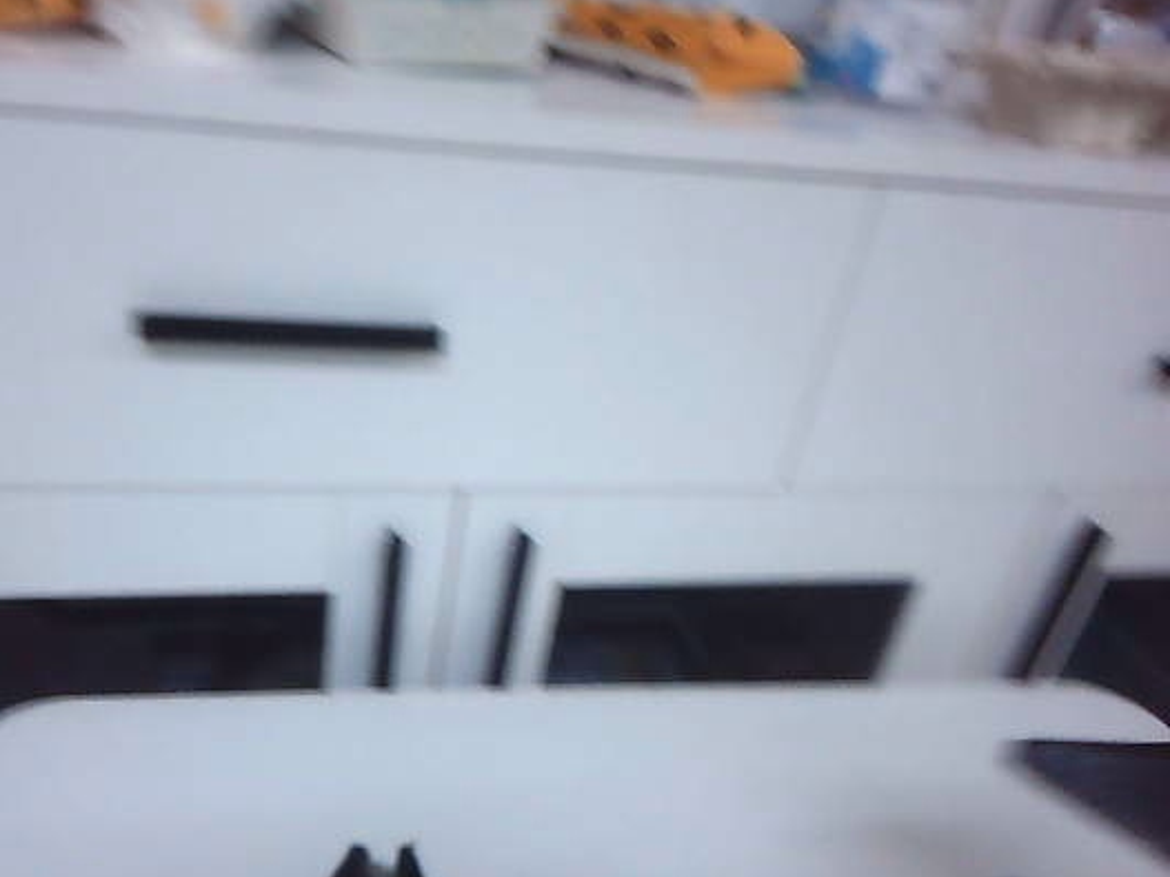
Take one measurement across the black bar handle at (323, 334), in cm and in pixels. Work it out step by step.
Real size: about 14.7 cm
Opposite edges: (136, 327), (442, 339)
Size in the image = sqrt((442 - 136)^2 + (339 - 327)^2) = 306 px
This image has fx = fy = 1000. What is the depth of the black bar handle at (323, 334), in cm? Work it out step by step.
Depth = focal length * real size / size in the image = 1000 * 14.7 / 306 = 48.0 cm
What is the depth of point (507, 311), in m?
0.523
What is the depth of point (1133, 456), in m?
0.658
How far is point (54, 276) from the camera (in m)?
0.472
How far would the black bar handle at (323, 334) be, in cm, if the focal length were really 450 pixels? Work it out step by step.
Depth = focal length * real size / size in the image = 450 * 14.7 / 306 = 21.6 cm
